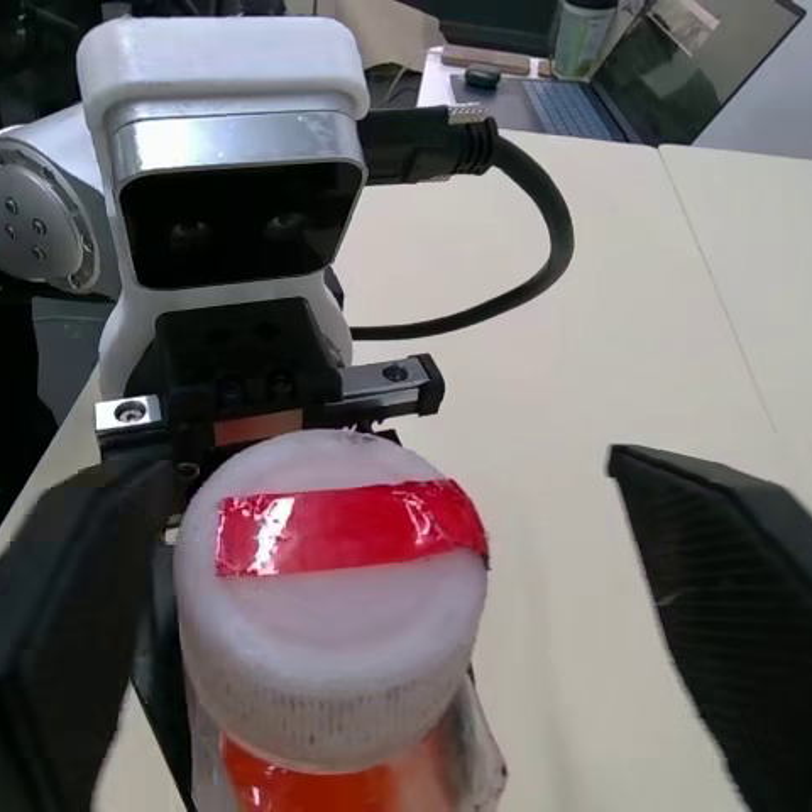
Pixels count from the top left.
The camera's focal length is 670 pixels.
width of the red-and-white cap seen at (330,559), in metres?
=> 0.040m
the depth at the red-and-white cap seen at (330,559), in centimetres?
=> 8.7cm
